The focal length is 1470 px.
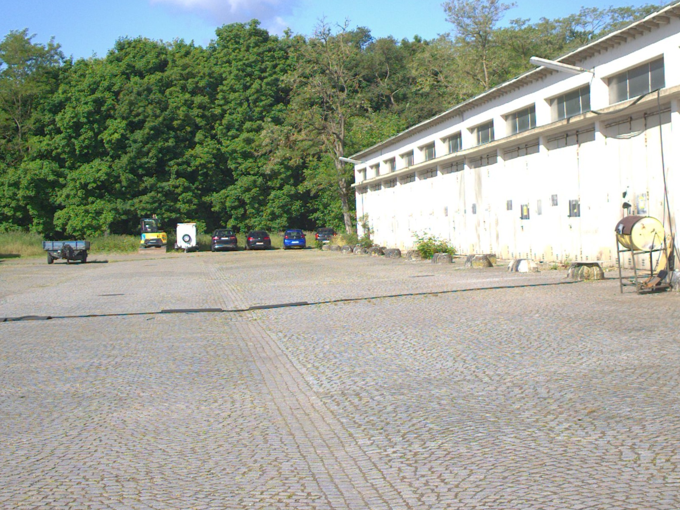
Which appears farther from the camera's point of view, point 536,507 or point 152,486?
point 152,486

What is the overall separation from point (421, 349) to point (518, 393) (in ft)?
17.1

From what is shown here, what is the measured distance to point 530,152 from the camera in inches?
1845

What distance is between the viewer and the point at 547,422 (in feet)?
35.5

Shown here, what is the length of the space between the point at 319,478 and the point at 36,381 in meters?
6.98

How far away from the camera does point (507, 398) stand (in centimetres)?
1250

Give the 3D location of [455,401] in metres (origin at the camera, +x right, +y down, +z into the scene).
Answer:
(0.99, 1.25, 12.59)

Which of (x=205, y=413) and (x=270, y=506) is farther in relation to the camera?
(x=205, y=413)

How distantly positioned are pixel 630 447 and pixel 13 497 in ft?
12.9

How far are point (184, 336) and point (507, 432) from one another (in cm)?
1186

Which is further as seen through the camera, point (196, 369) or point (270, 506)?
point (196, 369)

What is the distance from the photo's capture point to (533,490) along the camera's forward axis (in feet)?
26.7

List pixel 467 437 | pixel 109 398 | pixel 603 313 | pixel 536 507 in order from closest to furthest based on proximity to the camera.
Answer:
pixel 536 507 < pixel 467 437 < pixel 109 398 < pixel 603 313

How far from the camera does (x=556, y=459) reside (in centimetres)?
922

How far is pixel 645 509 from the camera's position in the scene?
750cm

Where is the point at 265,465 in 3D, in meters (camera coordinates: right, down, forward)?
(-0.48, 1.35, 9.49)

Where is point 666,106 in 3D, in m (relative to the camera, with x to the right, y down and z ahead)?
(7.29, -3.30, 32.81)

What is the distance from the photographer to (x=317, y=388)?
46.9 ft

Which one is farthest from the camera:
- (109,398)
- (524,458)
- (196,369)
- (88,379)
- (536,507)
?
(196,369)

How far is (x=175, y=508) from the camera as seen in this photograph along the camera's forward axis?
8.03 meters

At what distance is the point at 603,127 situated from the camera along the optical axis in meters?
38.5

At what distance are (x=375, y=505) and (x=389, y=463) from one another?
1295 millimetres

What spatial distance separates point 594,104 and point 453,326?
19650 mm
